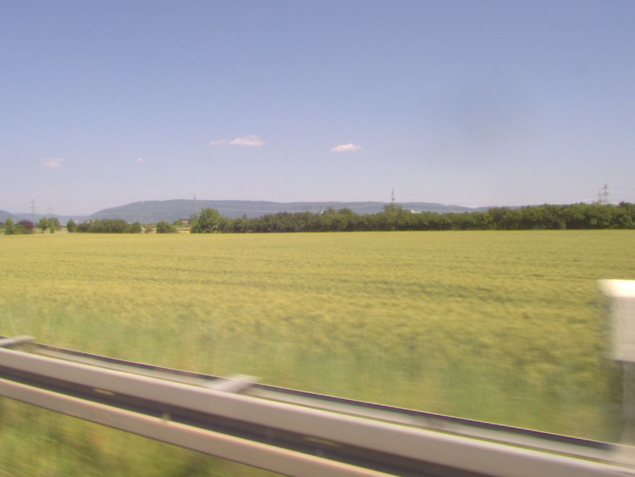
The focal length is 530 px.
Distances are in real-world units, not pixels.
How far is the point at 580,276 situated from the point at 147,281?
18.1m

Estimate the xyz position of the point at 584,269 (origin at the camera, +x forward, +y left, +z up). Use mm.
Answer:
(27395, -12530, -1405)

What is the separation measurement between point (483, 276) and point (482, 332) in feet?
48.6

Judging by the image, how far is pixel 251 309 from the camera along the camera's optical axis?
1176 centimetres

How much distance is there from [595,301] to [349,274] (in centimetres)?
1017

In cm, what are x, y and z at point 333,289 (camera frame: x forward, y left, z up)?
(1842, -50, -168)

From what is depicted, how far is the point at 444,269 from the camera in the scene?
26.7 meters

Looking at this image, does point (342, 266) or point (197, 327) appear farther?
point (342, 266)

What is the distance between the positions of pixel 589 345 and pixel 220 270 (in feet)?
67.2

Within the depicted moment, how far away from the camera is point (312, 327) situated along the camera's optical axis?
1001 centimetres

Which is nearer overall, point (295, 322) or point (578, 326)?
point (295, 322)

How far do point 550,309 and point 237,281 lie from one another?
11567 millimetres

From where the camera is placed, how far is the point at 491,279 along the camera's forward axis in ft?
72.8

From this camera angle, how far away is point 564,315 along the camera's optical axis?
1325 cm

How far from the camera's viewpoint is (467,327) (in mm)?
10044

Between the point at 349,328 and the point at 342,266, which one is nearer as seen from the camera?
the point at 349,328

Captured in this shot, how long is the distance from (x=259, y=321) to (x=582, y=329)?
20.6 ft

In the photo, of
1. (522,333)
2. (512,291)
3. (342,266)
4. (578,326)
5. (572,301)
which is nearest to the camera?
(522,333)

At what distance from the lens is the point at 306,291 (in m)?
18.6

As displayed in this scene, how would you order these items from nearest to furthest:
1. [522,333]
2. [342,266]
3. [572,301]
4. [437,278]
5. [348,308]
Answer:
[522,333] < [348,308] < [572,301] < [437,278] < [342,266]

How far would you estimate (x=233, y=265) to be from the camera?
98.5 feet

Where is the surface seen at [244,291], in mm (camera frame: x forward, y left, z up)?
(16758, 2347, -1627)

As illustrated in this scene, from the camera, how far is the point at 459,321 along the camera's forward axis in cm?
1133
